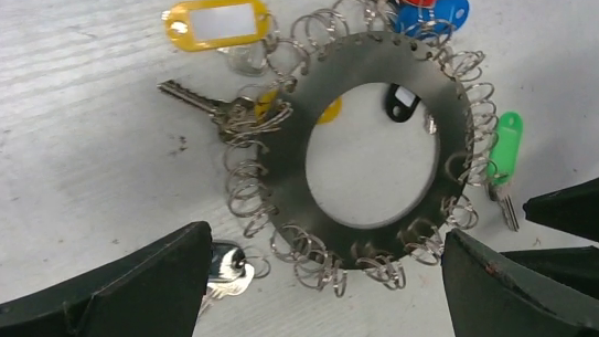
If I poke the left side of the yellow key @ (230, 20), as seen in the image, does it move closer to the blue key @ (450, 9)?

yes

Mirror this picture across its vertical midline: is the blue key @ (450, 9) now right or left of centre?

left

